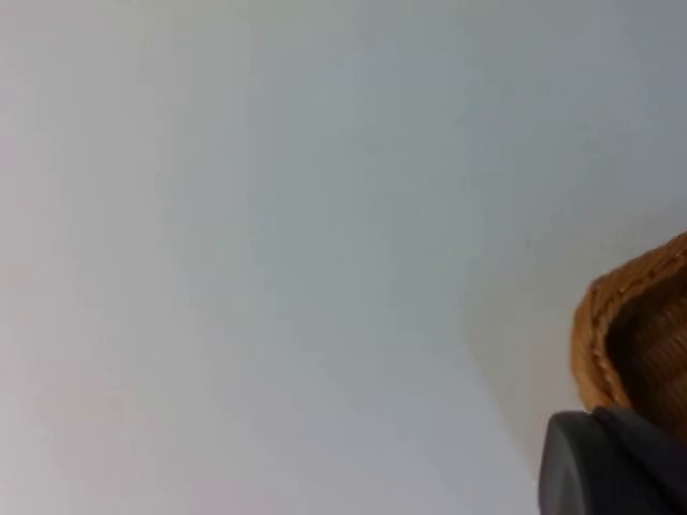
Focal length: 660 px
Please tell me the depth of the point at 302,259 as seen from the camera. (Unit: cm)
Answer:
39.5cm.
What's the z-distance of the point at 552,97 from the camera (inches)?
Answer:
17.5in.
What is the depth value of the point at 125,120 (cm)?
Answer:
40.0cm.
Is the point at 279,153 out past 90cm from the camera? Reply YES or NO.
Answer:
NO.
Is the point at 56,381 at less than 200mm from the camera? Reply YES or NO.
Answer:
NO.
